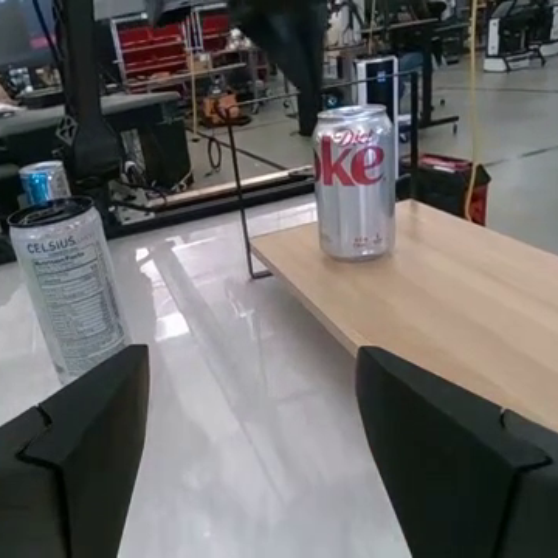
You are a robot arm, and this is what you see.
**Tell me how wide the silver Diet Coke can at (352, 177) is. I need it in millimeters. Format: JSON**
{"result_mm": 65}

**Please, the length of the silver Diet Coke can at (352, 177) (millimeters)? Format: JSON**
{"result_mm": 128}

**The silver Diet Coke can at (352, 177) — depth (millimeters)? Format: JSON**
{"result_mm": 415}

